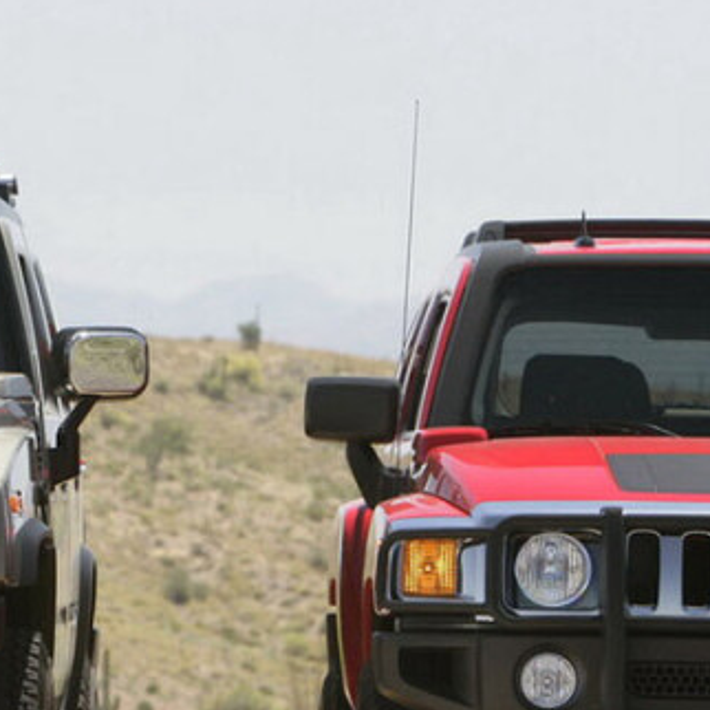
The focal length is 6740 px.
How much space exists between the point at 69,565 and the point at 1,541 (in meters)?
4.13

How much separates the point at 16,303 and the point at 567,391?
181cm

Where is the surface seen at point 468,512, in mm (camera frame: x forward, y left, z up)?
(19390, -326, -453)

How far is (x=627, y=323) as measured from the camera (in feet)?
73.0

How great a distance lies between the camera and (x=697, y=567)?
62.9 ft

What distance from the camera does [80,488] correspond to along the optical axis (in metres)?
24.6

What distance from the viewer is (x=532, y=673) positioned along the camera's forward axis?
19030mm

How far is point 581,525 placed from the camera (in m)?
19.1

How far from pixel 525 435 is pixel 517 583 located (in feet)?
7.23

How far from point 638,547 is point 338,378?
259 centimetres

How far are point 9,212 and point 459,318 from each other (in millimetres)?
2123

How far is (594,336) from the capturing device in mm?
22085

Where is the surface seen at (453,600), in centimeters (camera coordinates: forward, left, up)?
(1923, -28, -70)

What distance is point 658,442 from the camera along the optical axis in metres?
20.4

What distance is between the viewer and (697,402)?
22.0 metres

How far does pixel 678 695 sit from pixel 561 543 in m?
0.55

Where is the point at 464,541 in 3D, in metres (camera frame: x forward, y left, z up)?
(19.31, -0.31, -0.53)

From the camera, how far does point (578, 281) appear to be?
72.8 ft
